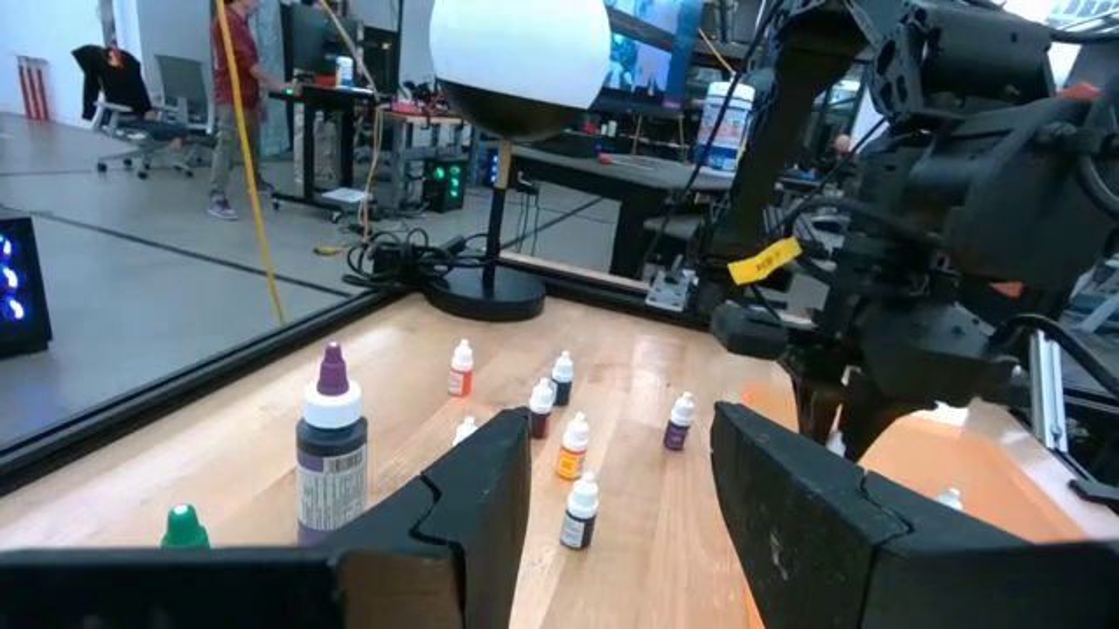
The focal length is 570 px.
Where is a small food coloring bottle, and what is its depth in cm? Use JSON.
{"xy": [581, 514], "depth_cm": 33.3}
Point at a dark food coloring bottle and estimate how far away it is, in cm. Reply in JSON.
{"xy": [565, 367], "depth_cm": 49.5}
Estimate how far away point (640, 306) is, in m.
0.766
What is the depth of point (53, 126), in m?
5.257
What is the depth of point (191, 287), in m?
2.842
